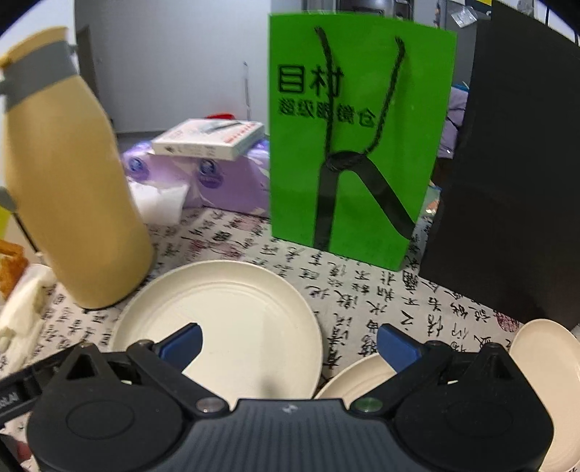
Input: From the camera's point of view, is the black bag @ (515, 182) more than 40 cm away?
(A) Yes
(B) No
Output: B
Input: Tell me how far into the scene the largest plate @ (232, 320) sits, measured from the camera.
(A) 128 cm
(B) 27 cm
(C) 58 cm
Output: B
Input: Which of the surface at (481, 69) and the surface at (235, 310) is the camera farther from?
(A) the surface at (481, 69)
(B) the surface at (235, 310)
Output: B
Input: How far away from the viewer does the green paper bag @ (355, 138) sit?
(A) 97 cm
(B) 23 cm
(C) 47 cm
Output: B
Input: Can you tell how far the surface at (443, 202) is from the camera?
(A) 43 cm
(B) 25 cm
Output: B
